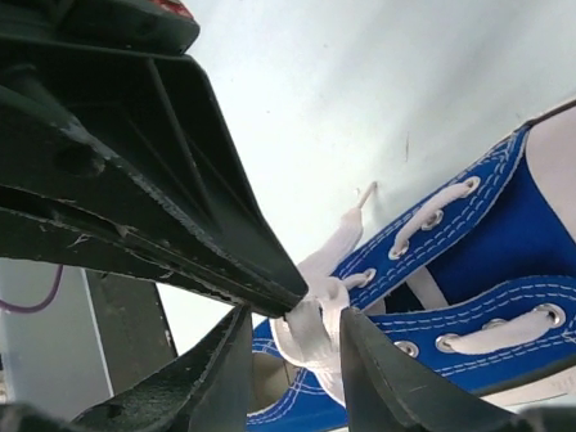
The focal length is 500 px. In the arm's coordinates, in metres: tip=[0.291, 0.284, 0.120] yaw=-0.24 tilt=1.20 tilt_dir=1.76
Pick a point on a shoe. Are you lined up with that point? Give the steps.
Shoe: pixel (543, 277)
Spot straight below the gripper: (404, 314)
Error right in the picture ≈ 0.049 m
Error up in the picture ≈ 0.011 m
Picture right, in the arm's axes = (cos(yaw), sin(yaw)) = (cos(-0.24), sin(-0.24)) = (0.971, -0.238)
Picture up, in the arm's axes = (-sin(yaw), cos(yaw)) = (0.238, 0.971)
Move = error right × picture right + error up × picture up = 0.049 × (0.971, -0.238) + 0.011 × (0.238, 0.971) = (0.050, -0.001) m
Target = tip + move = (0.291, 0.284) + (0.050, -0.001) = (0.341, 0.283) m
Length of the move = √(0.050² + (-0.001)²) = 0.050 m
Lined up (within 0.02 m)? 0.050 ≥ 0.02, so no
